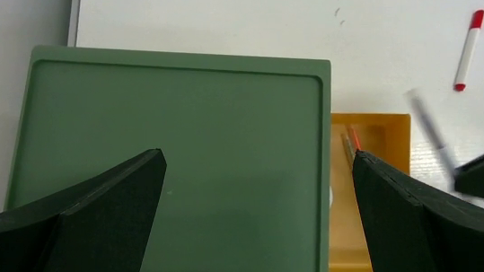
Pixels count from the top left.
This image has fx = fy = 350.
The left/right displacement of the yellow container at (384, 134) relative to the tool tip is 0.154 meters right.
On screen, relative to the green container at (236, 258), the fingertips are higher.
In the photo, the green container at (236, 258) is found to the left of the gripper.
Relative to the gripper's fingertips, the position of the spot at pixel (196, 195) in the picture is lower.
